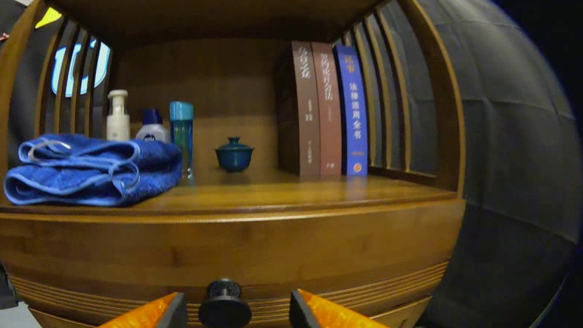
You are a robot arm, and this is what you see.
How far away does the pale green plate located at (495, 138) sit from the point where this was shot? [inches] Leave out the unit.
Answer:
not in this picture
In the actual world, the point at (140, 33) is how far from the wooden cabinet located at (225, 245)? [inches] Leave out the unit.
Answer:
20.8
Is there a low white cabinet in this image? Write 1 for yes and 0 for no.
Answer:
0
